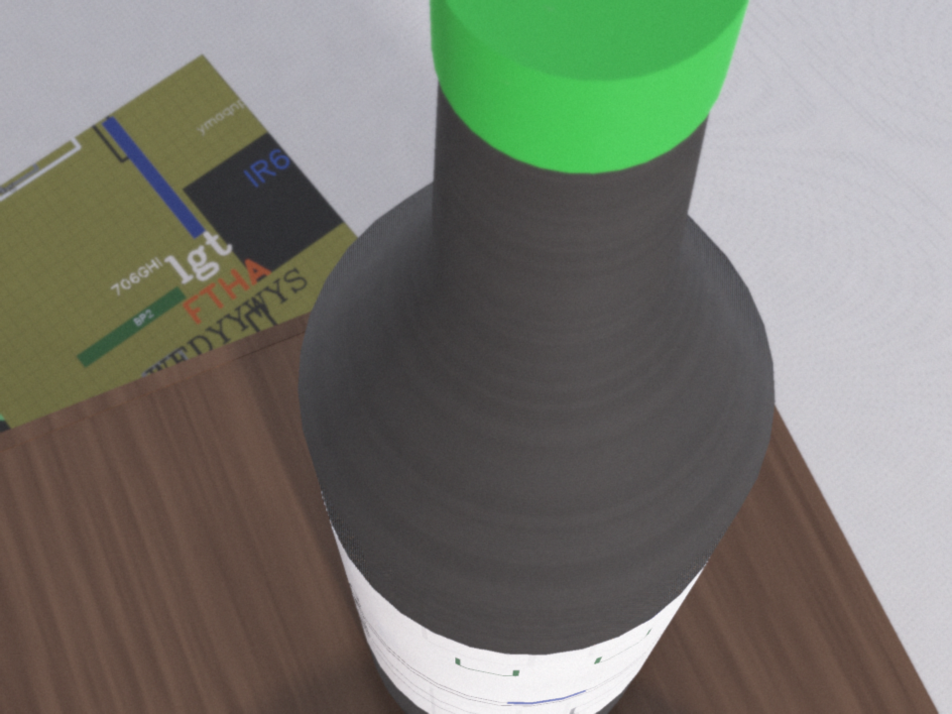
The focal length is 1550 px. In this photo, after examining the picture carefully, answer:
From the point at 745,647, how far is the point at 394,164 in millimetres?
1763

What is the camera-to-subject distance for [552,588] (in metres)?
0.229

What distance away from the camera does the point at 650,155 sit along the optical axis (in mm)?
150

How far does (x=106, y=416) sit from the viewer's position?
44.0cm

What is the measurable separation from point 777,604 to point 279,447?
0.474 feet

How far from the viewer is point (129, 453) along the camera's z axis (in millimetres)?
436

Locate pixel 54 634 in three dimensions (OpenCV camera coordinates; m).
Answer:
(-0.114, 0.075, 0.418)

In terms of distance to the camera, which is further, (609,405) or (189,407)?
(189,407)

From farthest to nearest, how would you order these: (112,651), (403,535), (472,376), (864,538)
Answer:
(864,538)
(112,651)
(403,535)
(472,376)

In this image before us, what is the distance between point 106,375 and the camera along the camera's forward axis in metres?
1.090

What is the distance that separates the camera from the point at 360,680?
41.4 centimetres

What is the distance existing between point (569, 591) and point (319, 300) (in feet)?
0.201

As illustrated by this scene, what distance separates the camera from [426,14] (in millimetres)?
2223

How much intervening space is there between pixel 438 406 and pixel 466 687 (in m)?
0.118

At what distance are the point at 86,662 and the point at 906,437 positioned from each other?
171.8cm

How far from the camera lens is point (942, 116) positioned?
2.171 metres

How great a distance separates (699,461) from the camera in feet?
0.732

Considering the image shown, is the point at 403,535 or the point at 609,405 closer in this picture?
the point at 609,405

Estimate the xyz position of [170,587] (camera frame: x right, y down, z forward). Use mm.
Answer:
(-83, 63, 423)

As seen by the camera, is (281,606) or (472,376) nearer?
(472,376)

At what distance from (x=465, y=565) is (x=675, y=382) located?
0.044 metres

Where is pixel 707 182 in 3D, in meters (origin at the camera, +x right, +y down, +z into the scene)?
(0.318, -0.239, 2.131)

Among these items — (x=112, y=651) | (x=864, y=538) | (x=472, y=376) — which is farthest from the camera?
(x=864, y=538)
